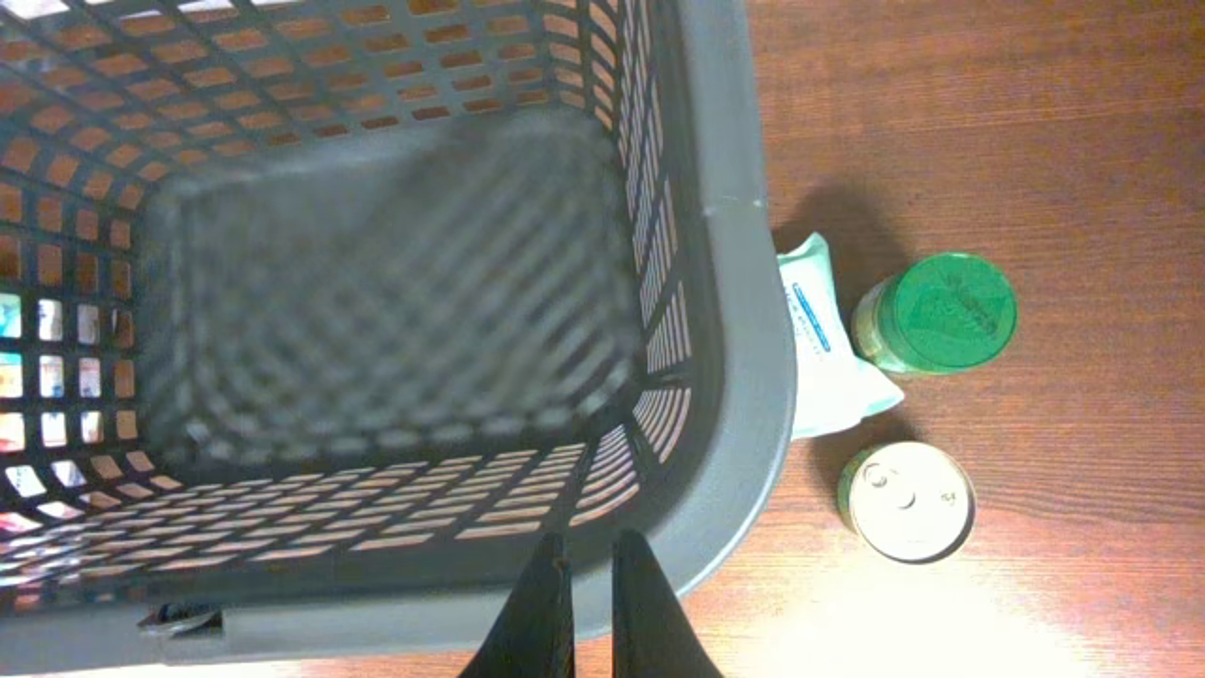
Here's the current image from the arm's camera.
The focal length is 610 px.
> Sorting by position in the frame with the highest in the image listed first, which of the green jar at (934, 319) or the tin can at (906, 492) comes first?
The green jar.
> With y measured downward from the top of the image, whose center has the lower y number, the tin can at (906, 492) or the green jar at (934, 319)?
The green jar.
